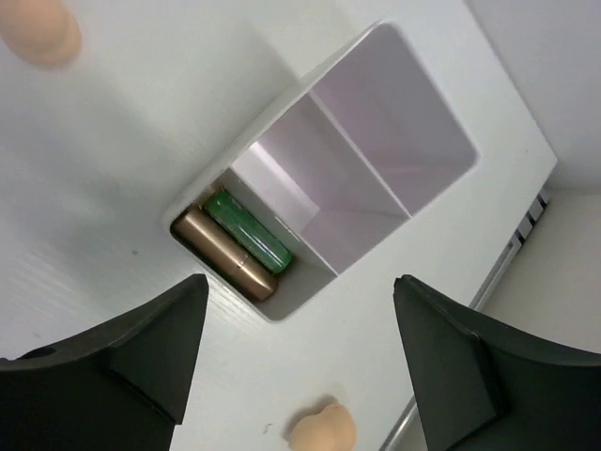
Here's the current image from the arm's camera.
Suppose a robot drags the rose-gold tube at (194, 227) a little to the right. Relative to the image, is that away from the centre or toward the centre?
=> toward the centre
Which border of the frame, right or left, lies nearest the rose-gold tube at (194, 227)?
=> left
